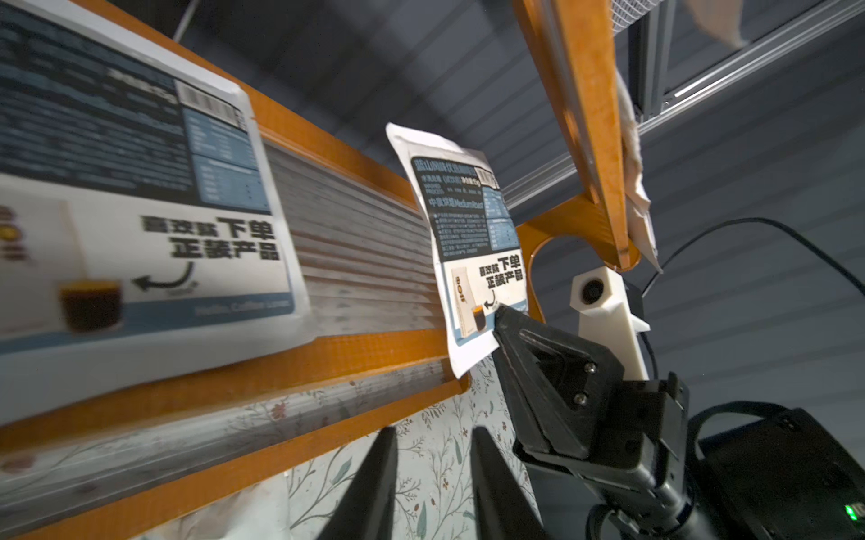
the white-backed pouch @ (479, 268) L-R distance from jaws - Right: 26 millimeters
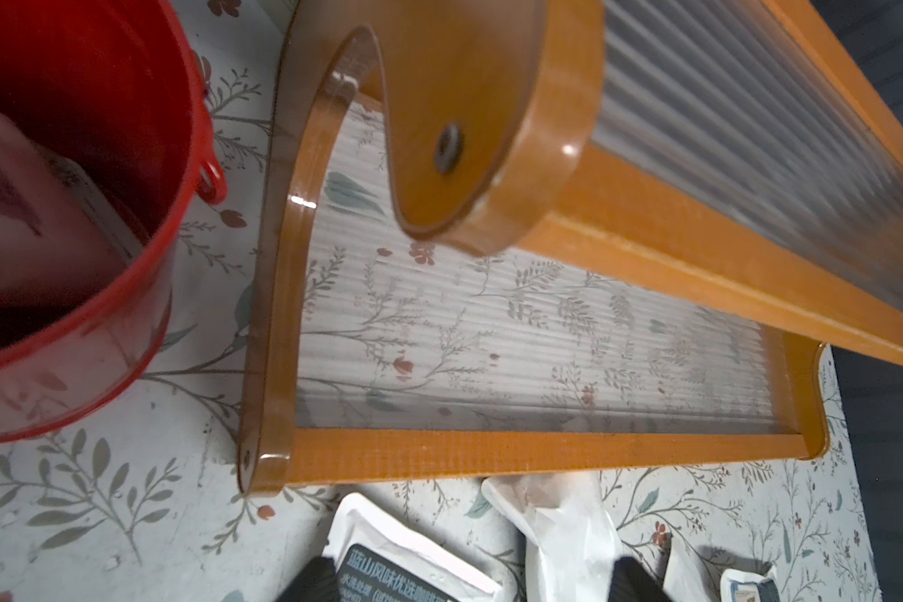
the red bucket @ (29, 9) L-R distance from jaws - Left: 101 millimeters
